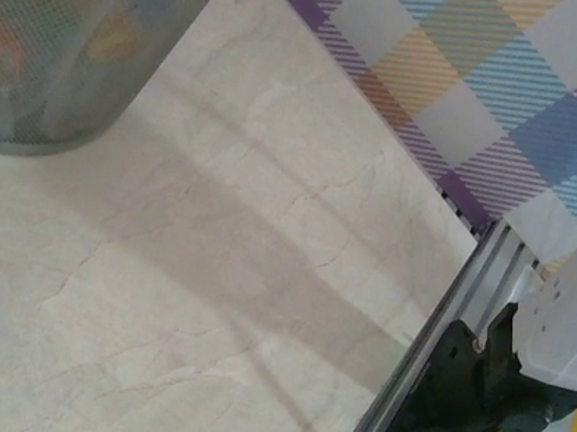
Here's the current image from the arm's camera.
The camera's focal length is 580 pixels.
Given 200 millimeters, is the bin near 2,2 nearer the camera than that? No
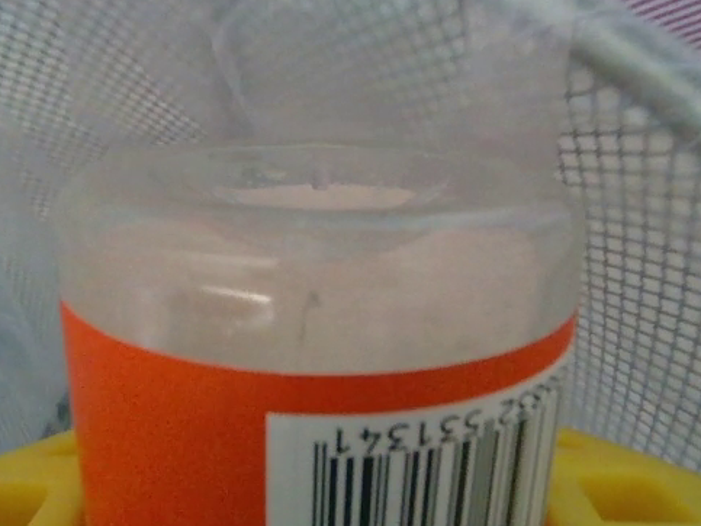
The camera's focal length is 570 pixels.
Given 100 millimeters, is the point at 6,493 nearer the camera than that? Yes
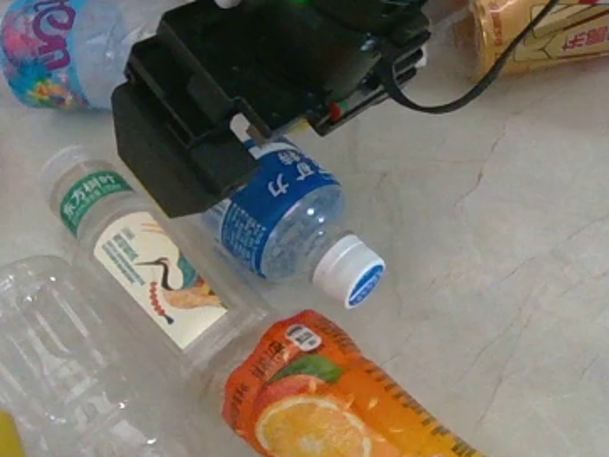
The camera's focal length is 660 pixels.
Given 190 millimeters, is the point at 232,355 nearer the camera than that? No
